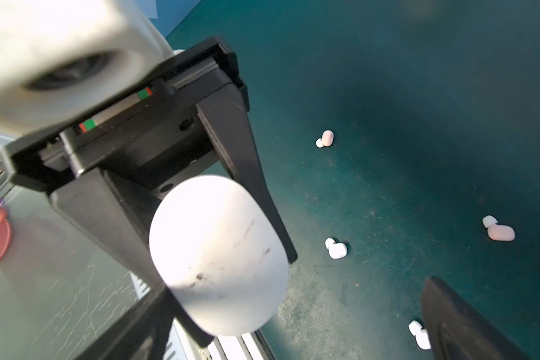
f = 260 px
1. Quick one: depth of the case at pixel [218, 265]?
87 mm
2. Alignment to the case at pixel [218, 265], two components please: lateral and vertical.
left: 23 mm, up: 14 mm
